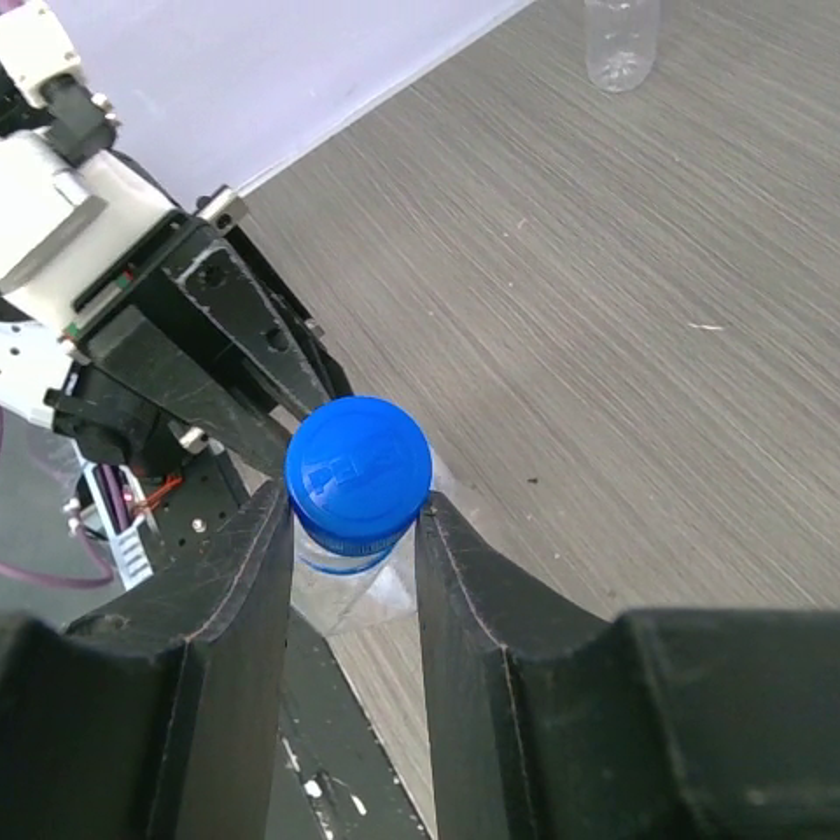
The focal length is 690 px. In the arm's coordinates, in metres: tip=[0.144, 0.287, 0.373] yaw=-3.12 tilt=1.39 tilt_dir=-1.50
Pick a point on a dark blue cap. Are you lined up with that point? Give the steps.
Dark blue cap: at (357, 455)
Where the gripper would land, going straight down: (353, 502)
Gap right in the picture: about 0.007 m
Gap up in the picture: about 0.002 m
Picture right, in the arm's axes = (cos(yaw), sin(yaw)) = (cos(-3.12), sin(-3.12)) = (-1.000, -0.022)
Picture up, in the arm's axes = (-sin(yaw), cos(yaw)) = (0.022, -1.000)
Move = gap right * picture right + gap up * picture up = 0.007 * (-1.000, -0.022) + 0.002 * (0.022, -1.000) = (-0.007, -0.002) m
New position = tip + move = (0.144, 0.287) + (-0.007, -0.002) = (0.137, 0.285) m
Distance to move = sqrt((-0.007)^2 + (-0.002)^2) = 0.007 m
Lined up (within 0.02 m)? 0.007 < 0.02, so yes
